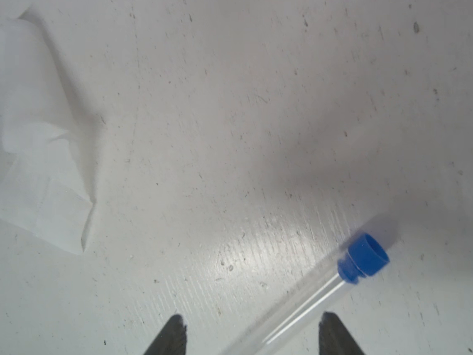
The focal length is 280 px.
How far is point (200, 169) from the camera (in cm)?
15.1
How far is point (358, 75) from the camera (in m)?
0.120
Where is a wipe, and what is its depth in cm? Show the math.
Position in the image: (42, 198)
Edges: (35, 25), (37, 236)
Span in pixels = √((37 − 35)² + (236 − 25)²) = 211 px
Real span ≈ 13.3 cm
Depth = focal length × real span / span in pixels = 280 × 13.3 / 211 = 17.6 cm
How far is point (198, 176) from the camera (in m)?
0.152
